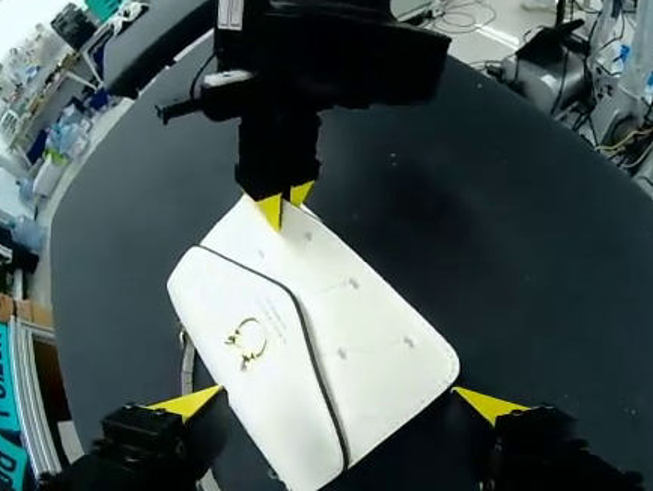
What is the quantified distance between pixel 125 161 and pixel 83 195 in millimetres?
150

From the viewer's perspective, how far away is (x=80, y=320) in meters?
0.358

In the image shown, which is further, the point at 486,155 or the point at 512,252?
the point at 486,155

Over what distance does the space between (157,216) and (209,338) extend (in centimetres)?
22.3

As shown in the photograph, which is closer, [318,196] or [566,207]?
[566,207]

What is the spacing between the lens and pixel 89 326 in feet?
1.128

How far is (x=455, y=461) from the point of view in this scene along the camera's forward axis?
16.3 centimetres

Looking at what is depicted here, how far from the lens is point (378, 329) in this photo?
0.165 m

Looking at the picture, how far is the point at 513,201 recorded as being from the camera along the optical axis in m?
0.218

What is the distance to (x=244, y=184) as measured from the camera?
0.189 m

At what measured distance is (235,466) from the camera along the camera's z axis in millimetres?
211

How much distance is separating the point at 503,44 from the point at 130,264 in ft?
6.513

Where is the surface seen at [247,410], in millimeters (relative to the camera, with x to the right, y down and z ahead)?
(-51, 101, 175)

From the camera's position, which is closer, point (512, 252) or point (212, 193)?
point (512, 252)

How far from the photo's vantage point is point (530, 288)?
0.191 metres

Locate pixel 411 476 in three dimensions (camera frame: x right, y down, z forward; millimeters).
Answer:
(57, 155, 168)

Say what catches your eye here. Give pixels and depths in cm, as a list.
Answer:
- small gold clasp (250,339): 18.9 cm

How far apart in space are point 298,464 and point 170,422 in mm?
118
